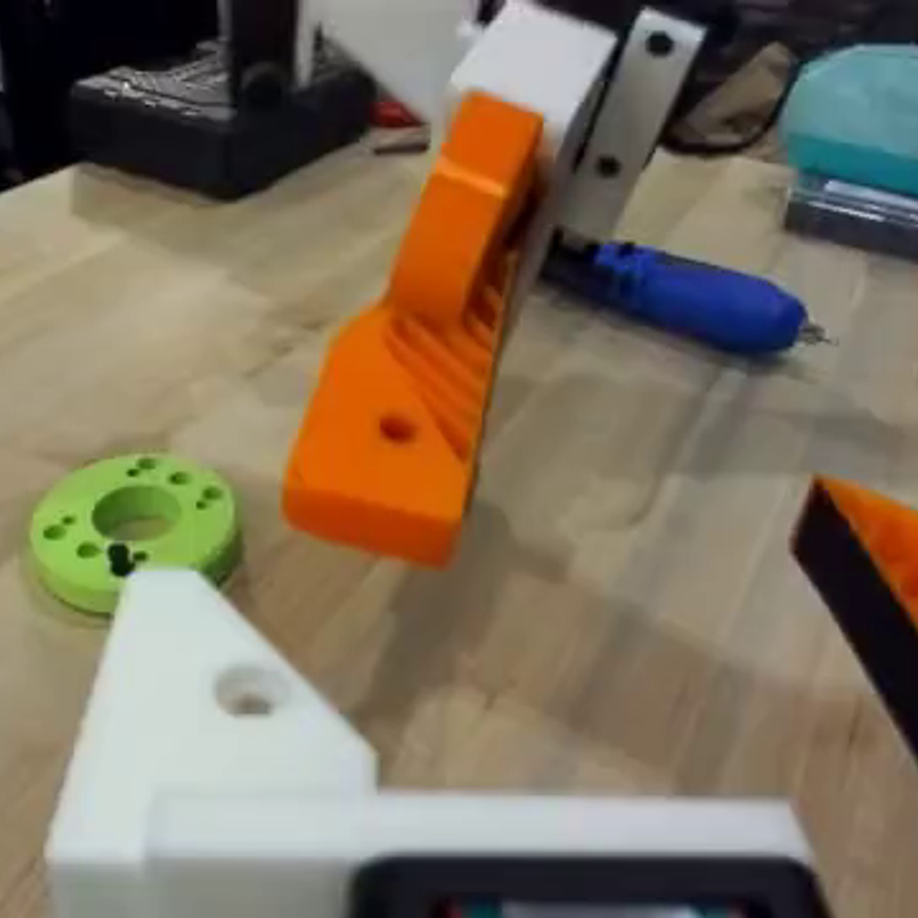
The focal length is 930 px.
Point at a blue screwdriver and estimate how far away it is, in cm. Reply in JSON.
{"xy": [712, 304], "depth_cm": 56.5}
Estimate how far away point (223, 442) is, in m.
0.482
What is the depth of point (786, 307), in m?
0.551
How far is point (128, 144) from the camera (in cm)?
74.6
